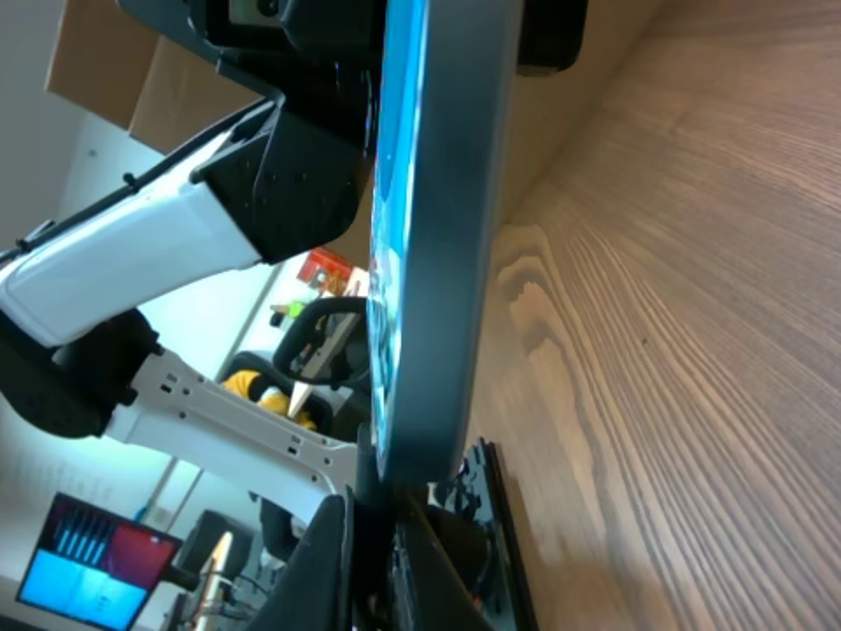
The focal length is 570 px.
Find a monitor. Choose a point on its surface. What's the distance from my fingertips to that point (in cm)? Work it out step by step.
Where the fingertips would meet: pixel (371, 523), depth ≈ 9.5 cm
Monitor: pixel (100, 561), depth ≈ 147.3 cm
Ahead = object depth - fingertip depth = 147.3 - 9.5 = 137.8 cm
Right of the fingertips ≈ -71.0 cm
Down from the fingertips ≈ 61.1 cm
Distance = sqrt(ahead^2 + right^2 + down^2) = sqrt(137.8^2 + (-71.0)^2 + 61.1^2) = 166.6 cm
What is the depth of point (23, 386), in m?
0.358
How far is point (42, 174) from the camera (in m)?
2.401
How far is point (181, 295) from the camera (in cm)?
262.3
